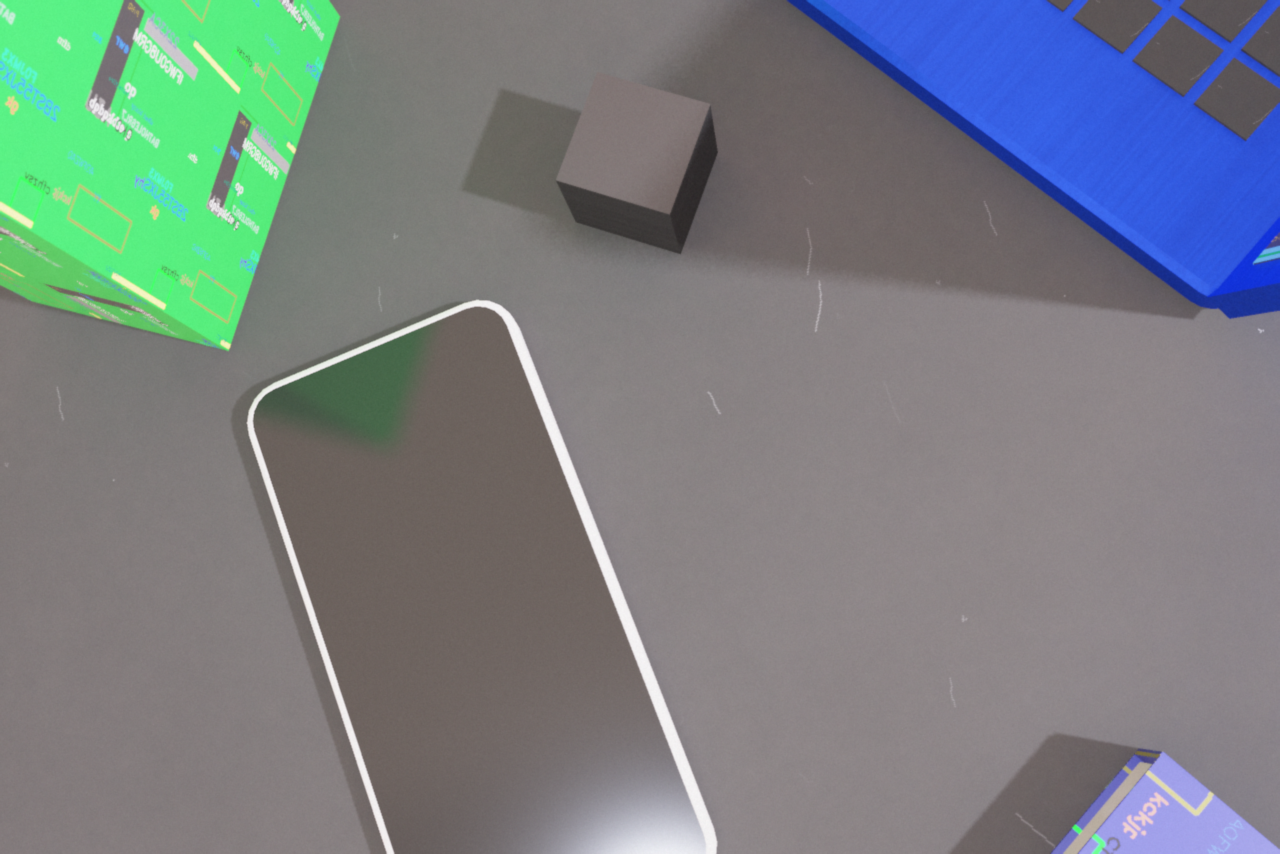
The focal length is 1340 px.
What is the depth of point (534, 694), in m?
0.335
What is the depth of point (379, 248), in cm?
37.3
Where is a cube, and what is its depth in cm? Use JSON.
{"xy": [638, 162], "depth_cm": 33.6}
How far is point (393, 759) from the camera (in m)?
0.336
